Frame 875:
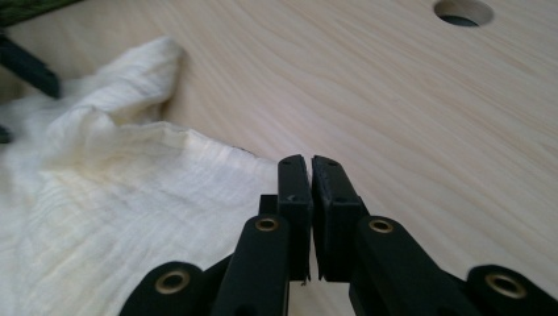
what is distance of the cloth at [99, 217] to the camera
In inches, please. Approximately 6.4 in.
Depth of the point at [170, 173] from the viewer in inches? Approximately 6.9 in.
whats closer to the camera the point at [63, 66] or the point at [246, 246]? The point at [246, 246].
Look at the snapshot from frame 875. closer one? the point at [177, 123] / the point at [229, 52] The point at [177, 123].
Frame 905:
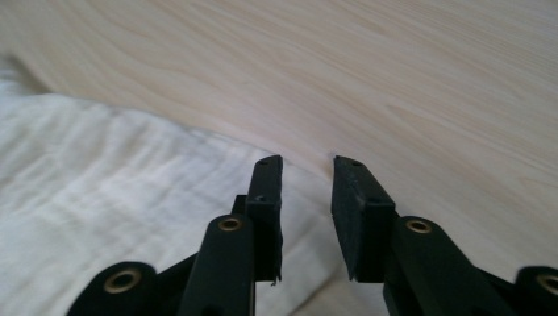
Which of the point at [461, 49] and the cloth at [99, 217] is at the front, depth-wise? The cloth at [99, 217].
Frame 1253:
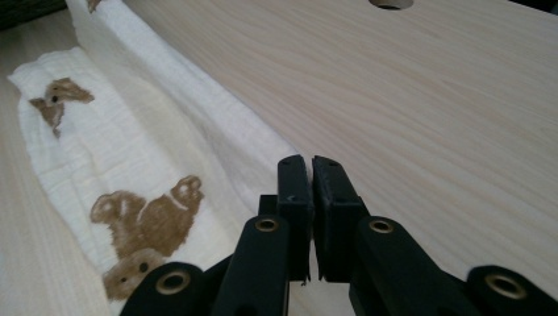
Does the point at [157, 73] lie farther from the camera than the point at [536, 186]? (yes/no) Yes.
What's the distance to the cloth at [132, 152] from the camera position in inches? Approximately 7.9 in.
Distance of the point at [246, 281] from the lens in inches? Approximately 2.1 in.
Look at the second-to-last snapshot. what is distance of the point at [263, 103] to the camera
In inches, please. Approximately 6.8 in.
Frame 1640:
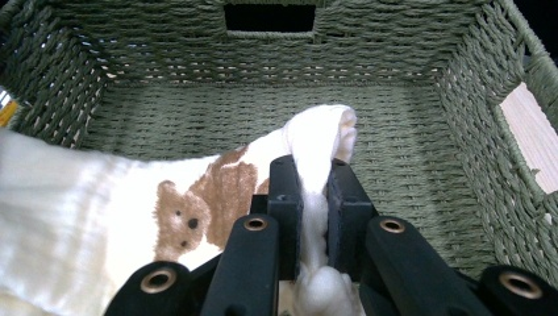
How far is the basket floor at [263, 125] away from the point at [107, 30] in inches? Approximately 6.7 in.
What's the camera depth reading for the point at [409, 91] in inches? Approximately 12.9 in.
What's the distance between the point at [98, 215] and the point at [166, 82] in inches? Approximately 9.4 in.
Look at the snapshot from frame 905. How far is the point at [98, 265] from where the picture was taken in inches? Approximately 5.1 in.
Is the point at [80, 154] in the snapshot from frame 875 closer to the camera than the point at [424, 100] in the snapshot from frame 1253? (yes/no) Yes.
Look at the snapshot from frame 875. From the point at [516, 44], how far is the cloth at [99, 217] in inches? Approximately 12.6 in.
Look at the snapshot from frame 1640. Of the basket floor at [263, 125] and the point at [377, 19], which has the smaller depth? The point at [377, 19].
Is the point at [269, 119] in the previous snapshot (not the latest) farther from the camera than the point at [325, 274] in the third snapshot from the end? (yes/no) Yes.
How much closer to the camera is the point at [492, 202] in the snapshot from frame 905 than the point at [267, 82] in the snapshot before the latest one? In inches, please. 4.2 in.
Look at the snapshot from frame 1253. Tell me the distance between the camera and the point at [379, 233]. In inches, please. Approximately 2.6 in.
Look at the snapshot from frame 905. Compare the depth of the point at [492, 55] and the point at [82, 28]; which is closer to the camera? The point at [492, 55].
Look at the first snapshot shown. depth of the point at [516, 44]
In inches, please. Approximately 8.8 in.
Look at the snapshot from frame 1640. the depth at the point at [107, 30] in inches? Approximately 10.4 in.
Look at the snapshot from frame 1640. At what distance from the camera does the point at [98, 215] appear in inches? Approximately 4.7 in.
